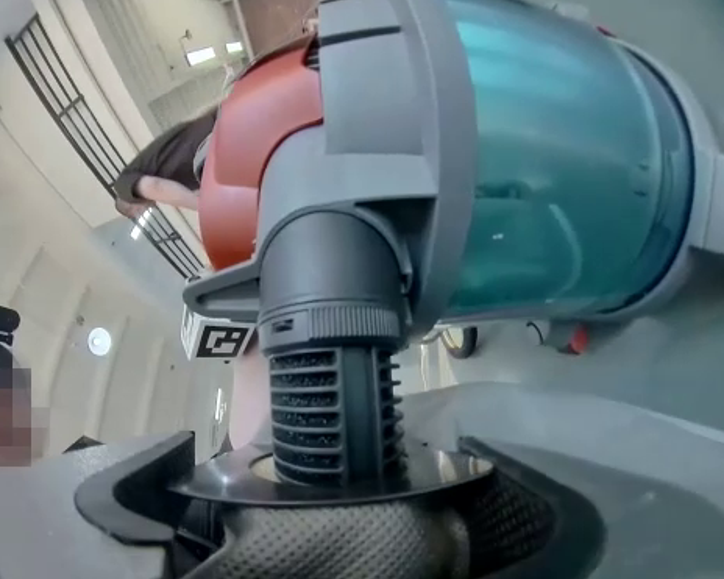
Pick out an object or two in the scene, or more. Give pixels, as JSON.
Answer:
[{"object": "inlet", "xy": [330, 387]}, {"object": "collar", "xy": [289, 486]}]

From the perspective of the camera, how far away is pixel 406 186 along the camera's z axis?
0.292ft

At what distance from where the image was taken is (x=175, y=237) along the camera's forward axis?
3.30m

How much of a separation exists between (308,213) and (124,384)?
703.1 cm

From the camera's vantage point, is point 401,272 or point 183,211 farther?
point 183,211

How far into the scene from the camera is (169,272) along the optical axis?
16.475ft

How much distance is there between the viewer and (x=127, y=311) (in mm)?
4168

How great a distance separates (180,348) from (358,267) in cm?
821.2

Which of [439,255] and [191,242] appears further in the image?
[191,242]

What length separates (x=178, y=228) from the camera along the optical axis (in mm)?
2848

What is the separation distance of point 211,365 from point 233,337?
8961 millimetres

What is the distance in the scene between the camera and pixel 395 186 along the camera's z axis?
0.290ft

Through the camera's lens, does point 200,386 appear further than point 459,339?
Yes

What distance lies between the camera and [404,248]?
101 millimetres

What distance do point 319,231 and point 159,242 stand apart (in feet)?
15.70

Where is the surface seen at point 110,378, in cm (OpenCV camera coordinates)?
(-572.1, 190.0, 332.9)

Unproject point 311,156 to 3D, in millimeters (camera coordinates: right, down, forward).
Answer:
(-19, -55, 91)

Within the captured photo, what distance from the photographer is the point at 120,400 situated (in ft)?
11.30
